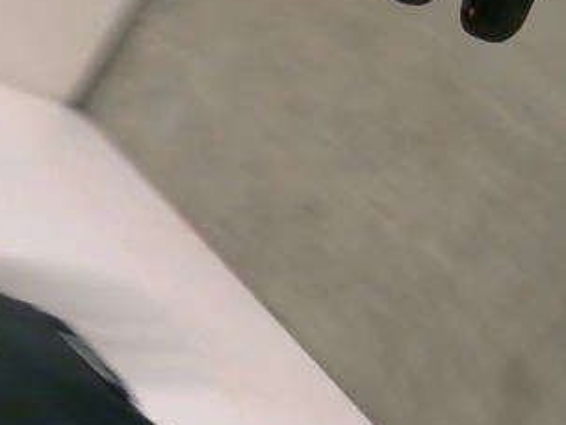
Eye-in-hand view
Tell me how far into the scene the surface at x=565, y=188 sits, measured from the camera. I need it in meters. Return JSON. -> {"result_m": 0.586}
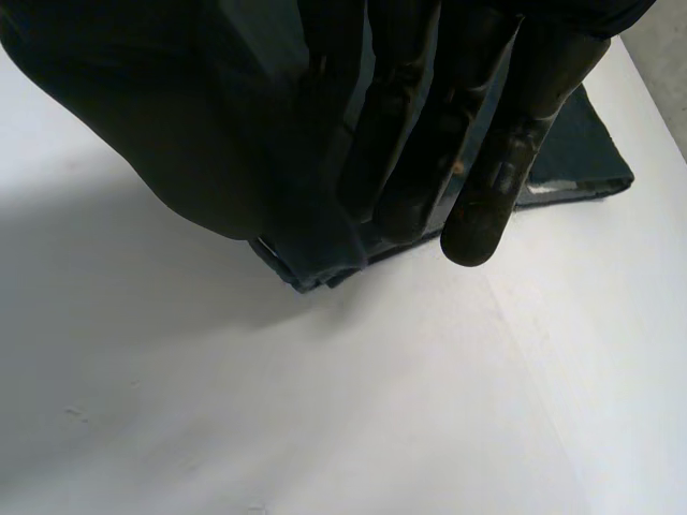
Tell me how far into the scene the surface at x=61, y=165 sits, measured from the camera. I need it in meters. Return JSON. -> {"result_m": 0.142}
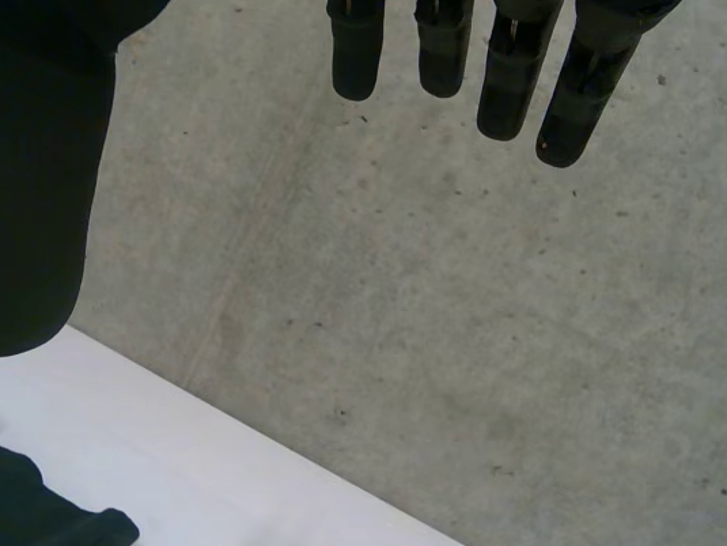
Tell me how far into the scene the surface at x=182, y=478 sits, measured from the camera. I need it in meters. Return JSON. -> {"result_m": 0.552}
